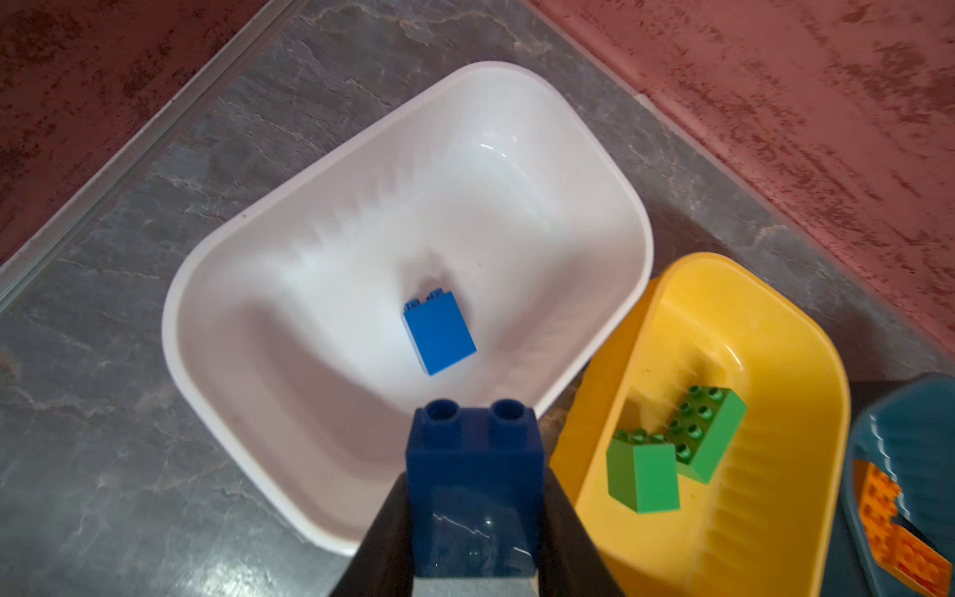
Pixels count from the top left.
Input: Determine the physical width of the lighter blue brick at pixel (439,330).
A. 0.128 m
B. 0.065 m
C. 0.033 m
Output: C
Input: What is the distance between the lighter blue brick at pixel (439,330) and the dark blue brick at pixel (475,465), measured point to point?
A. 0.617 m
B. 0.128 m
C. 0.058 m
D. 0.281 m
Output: B
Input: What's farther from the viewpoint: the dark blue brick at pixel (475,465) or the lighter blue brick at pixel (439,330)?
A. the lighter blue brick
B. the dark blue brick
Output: A
